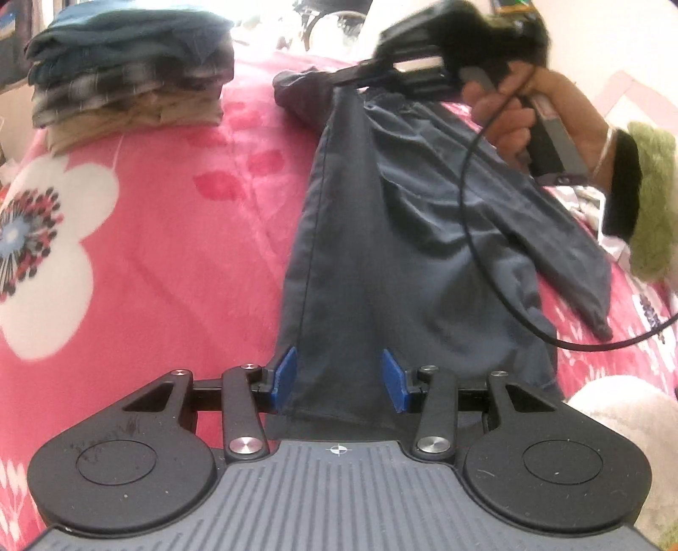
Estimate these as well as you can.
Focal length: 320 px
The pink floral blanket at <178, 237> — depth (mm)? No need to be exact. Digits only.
210

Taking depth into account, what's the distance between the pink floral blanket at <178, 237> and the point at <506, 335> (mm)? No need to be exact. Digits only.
279

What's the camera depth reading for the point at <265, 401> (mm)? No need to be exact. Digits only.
96

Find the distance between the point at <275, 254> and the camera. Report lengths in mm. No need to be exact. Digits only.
230

